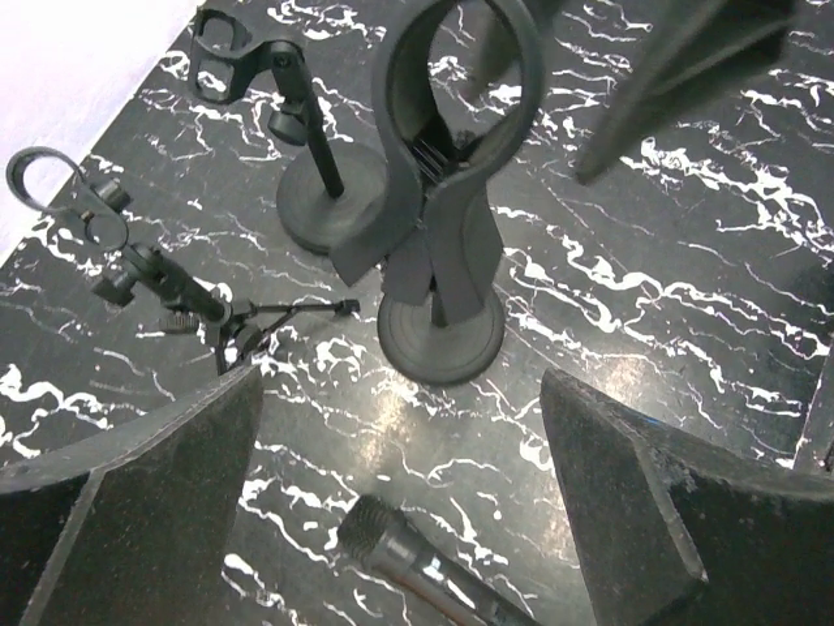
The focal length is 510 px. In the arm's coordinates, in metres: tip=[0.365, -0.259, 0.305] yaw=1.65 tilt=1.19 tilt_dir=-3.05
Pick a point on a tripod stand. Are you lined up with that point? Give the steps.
Tripod stand: pixel (192, 307)
Spot straight below the gripper: (414, 445)
Gap right in the picture ~ -0.132 m
Gap up in the picture ~ 0.071 m
Picture right, in the arm's axes = (cos(yaw), sin(yaw)) = (cos(1.65), sin(1.65)) = (-0.079, 0.997)
Picture up, in the arm's axes = (-sin(yaw), cos(yaw)) = (-0.997, -0.079)
Move = gap right * picture right + gap up * picture up = -0.132 * (-0.079, 0.997) + 0.071 * (-0.997, -0.079) = (-0.060, -0.137) m
Goal = tip + move = (0.365, -0.259) + (-0.060, -0.137) = (0.305, -0.396) m
Distance to move = sqrt((-0.060)**2 + (-0.137)**2) = 0.150 m
Lined up (within 0.02 m)? 0.150 >= 0.02, so no
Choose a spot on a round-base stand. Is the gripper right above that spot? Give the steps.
Round-base stand: pixel (435, 355)
Spot straight below the gripper: (414, 445)
Gap right in the picture ~ 0.018 m
Gap up in the picture ~ 0.074 m
Picture right, in the arm's axes = (cos(yaw), sin(yaw)) = (cos(1.65), sin(1.65)) = (-0.079, 0.997)
Picture up, in the arm's axes = (-sin(yaw), cos(yaw)) = (-0.997, -0.079)
Move = gap right * picture right + gap up * picture up = 0.018 * (-0.079, 0.997) + 0.074 * (-0.997, -0.079) = (-0.075, 0.012) m
Goal = tip + move = (0.365, -0.259) + (-0.075, 0.012) = (0.290, -0.247) m
Distance to move = sqrt((-0.075)**2 + 0.012**2) = 0.076 m
Lined up (within 0.02 m)? 0.076 >= 0.02, so no
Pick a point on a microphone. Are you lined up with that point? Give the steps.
Microphone: pixel (378, 535)
Spot straight below the gripper: (414, 445)
Gap right in the picture ~ -0.025 m
Gap up in the picture ~ -0.064 m
Picture right, in the arm's axes = (cos(yaw), sin(yaw)) = (cos(1.65), sin(1.65)) = (-0.079, 0.997)
Picture up, in the arm's axes = (-sin(yaw), cos(yaw)) = (-0.997, -0.079)
Move = gap right * picture right + gap up * picture up = -0.025 * (-0.079, 0.997) + (-0.064) * (-0.997, -0.079) = (0.066, -0.020) m
Goal = tip + move = (0.365, -0.259) + (0.066, -0.020) = (0.431, -0.279) m
Distance to move = sqrt(0.066**2 + (-0.020)**2) = 0.069 m
Lined up (within 0.02 m)? 0.069 >= 0.02, so no
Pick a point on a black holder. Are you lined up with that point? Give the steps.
Black holder: pixel (319, 205)
Spot straight below the gripper: (414, 445)
Gap right in the picture ~ -0.086 m
Gap up in the picture ~ 0.209 m
Picture right, in the arm's axes = (cos(yaw), sin(yaw)) = (cos(1.65), sin(1.65)) = (-0.079, 0.997)
Picture up, in the arm's axes = (-sin(yaw), cos(yaw)) = (-0.997, -0.079)
Move = gap right * picture right + gap up * picture up = -0.086 * (-0.079, 0.997) + 0.209 * (-0.997, -0.079) = (-0.202, -0.102) m
Goal = tip + move = (0.365, -0.259) + (-0.202, -0.102) = (0.163, -0.361) m
Distance to move = sqrt((-0.202)**2 + (-0.102)**2) = 0.226 m
Lined up (within 0.02 m)? 0.226 >= 0.02, so no
